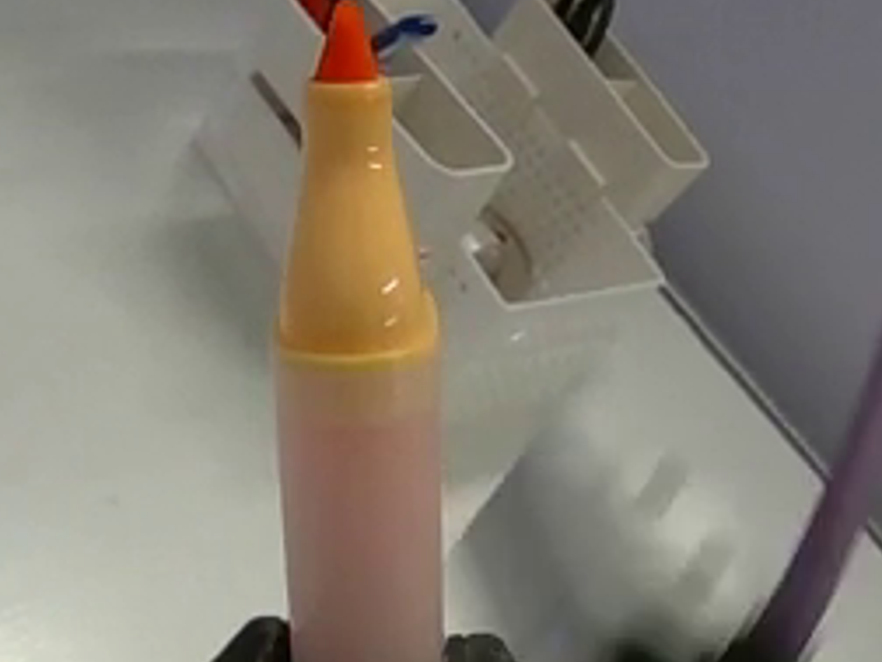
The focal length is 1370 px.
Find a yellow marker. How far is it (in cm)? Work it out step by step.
Pixel: (362, 415)
Edges: (283, 537), (437, 534)
Span in the image = √((437 - 283)² + (537 - 534)²) = 154 px
Physical span ≈ 1.3 cm
Depth = focal length · physical span / span in the image = 1370 · 1.3 / 154 = 11.6 cm
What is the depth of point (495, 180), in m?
0.55
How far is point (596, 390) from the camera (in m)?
0.75
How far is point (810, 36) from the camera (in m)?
0.80
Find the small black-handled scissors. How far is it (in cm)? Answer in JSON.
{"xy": [586, 1], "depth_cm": 67.8}
